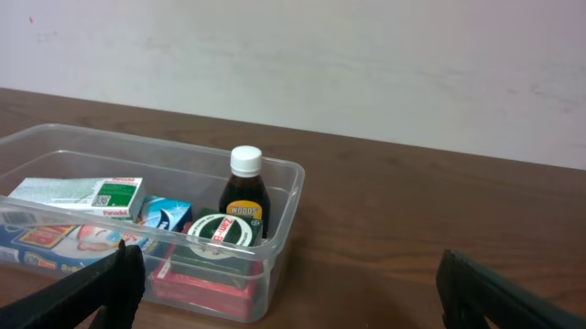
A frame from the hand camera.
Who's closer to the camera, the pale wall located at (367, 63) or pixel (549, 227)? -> pixel (549, 227)
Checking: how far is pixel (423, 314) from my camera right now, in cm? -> About 27.4 cm.
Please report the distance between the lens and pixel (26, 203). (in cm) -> About 23.7 cm from the camera.
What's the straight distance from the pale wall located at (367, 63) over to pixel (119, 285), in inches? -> About 21.2 in, straight-line.
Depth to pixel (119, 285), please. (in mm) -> Pixel (119, 285) sits about 82 mm away.
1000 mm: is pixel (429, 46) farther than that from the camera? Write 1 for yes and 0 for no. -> 0
